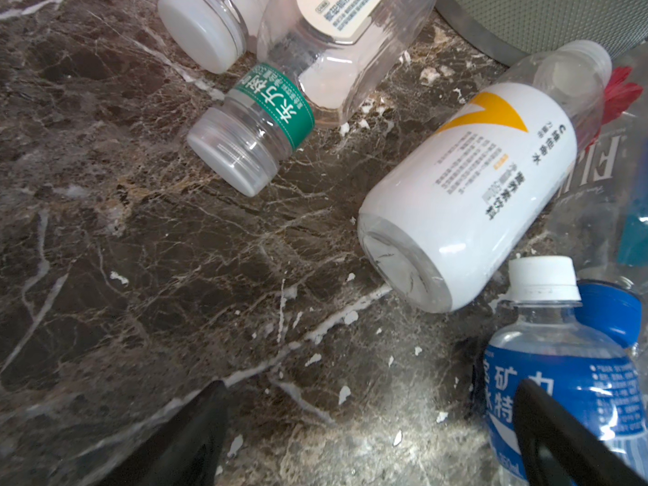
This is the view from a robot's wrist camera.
(1) To avoid crossing, the arm entering from the image's right edge should take which object, the white-labelled bottle at x=446, y=216 or the white-capped blue bottle at x=550, y=350?
Solution: The white-capped blue bottle
(2) If the photo were rotated 180 degrees, which side of the white-labelled bottle at x=446, y=216 would the white-capped blue bottle at x=550, y=350 be on, right or left?
Solution: Left
